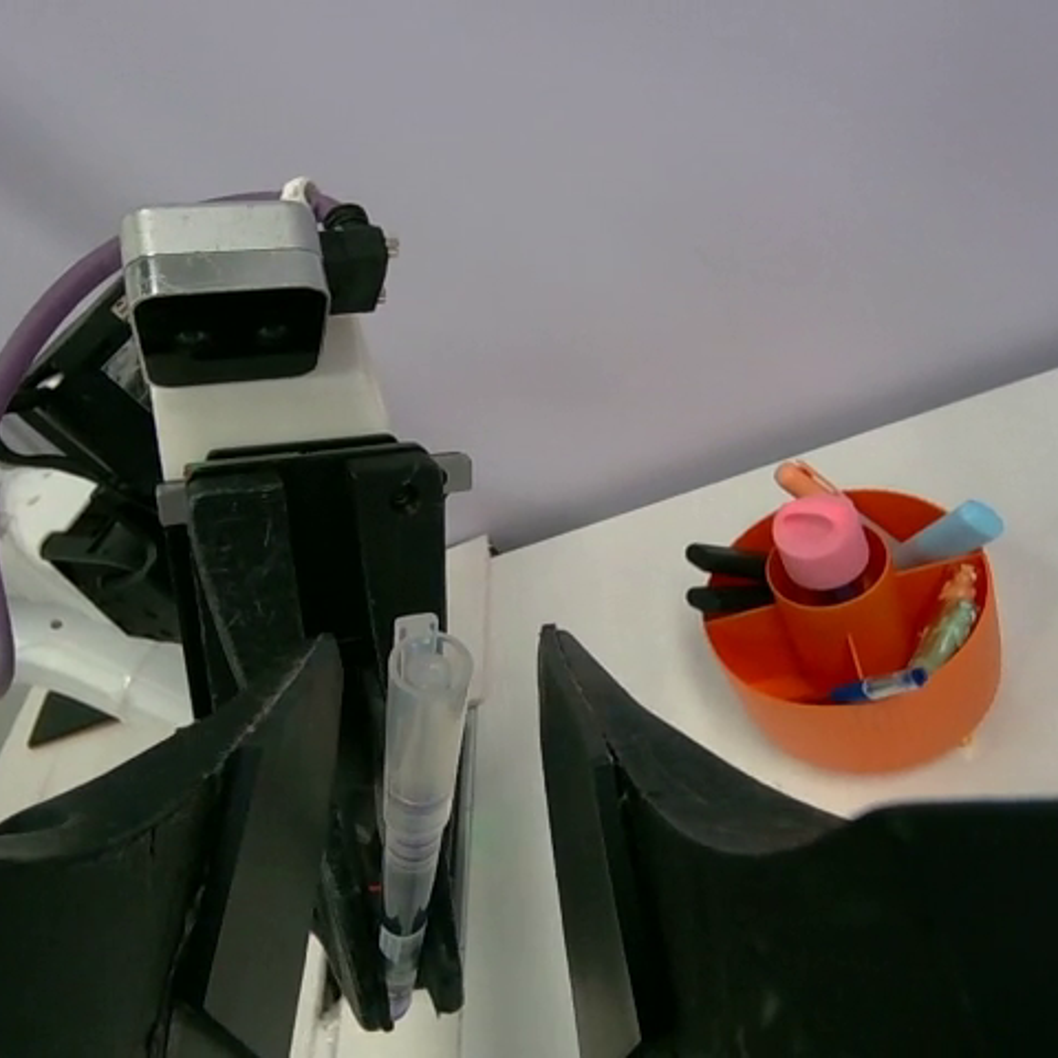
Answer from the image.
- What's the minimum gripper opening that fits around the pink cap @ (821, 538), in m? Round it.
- Roughly 0.04 metres.
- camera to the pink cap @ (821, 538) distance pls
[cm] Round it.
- It's roughly 43 centimetres from the lens.
